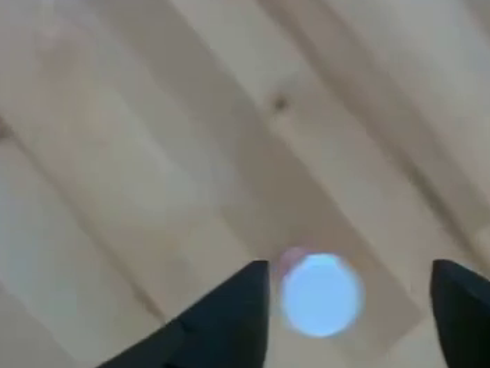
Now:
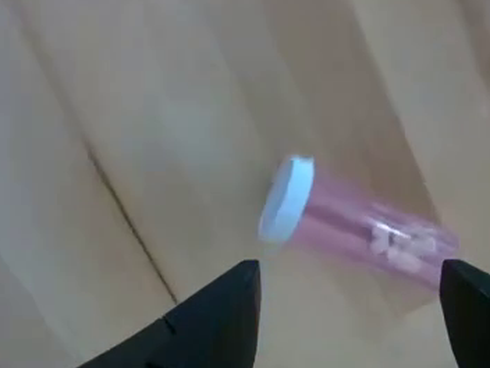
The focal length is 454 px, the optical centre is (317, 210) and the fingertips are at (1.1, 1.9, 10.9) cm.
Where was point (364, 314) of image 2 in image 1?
[350, 354]
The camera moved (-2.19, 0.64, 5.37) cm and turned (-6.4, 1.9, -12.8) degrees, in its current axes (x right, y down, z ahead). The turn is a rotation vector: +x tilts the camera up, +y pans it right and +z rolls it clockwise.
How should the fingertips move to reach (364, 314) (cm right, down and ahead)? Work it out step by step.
Same point in image 1: (350, 354)
Lens distortion: small
Corrected for the turn = (350, 354) rotated by (6.4, -1.9, 12.8) degrees = (308, 302)
Shift in x = 308 - 364 = -56 px
Pixels from centre = 308 - 317 = -9 px
Depth = (focal length · move right - pixels from centre · move ahead) / shift = (454 · (-2.19) - (-9) · 5.37) / (-56) = (-994.26 - (-48.33)) / (-56) = -945.93 / (-56) = 16.9 cm
Right of the camera = (x - centre x) · depth / focal length = (364 - 317) · 16.9 / 454 = 1.7 cm
Down from the camera = (y - centre y) · depth / focal length = (314 - 210) · 16.9 / 454 = 3.9 cm
From the fingertips = (right, down, depth) - fingertips = (1.7, 3.9, 16.9) - (1.1, 1.9, 10.9) = (0.6, 2.0, 6.0) cm
Between the fingers? no
